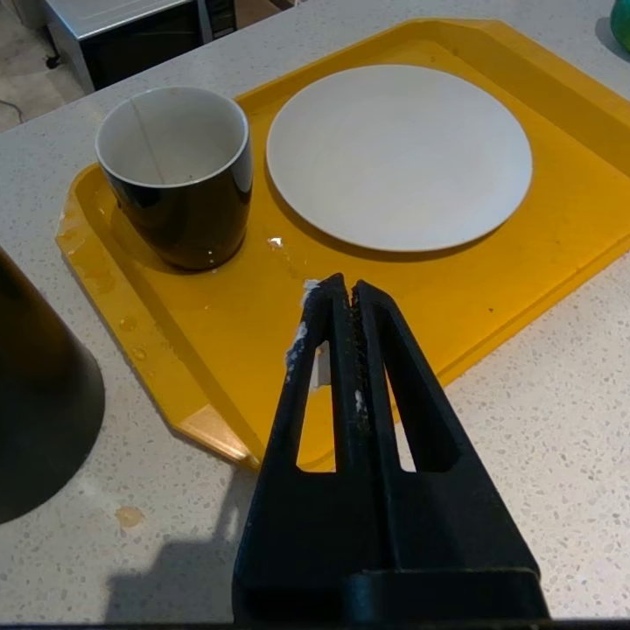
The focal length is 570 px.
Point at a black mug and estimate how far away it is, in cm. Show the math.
Pixel: (173, 134)
Edge pixels: (167, 88), (185, 268)
Apparent span = √((185 - 167)² + (268 - 88)²) = 181 px
Physical span ≈ 11.5 cm
Depth = focal length · physical span / apparent span = 570 · 11.5 / 181 = 36.2 cm
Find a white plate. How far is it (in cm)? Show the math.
Pixel: (398, 156)
Edge pixels: (266, 158), (531, 158)
Apparent span = 531 - 266 = 265 px
Physical span ≈ 20.6 cm
Depth = focal length · physical span / apparent span = 570 · 20.6 / 265 = 44.3 cm
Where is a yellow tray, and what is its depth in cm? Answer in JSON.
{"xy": [200, 325], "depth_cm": 38.0}
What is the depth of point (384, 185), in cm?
43.7
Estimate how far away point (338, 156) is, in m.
0.452
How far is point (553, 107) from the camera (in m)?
0.481
